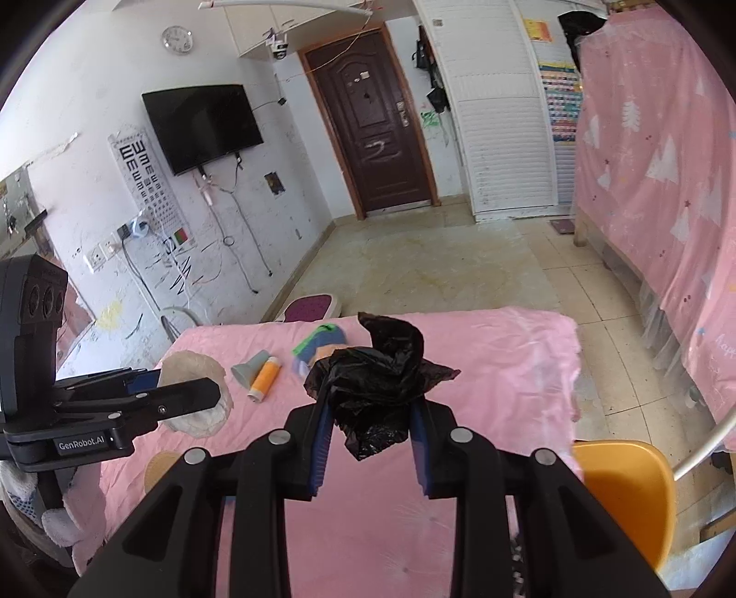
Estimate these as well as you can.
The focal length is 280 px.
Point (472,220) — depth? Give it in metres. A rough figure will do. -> 2.2 m
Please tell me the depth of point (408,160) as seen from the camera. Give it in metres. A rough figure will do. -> 2.5 m
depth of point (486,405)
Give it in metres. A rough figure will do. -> 0.2 m
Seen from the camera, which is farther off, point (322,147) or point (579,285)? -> Point (322,147)
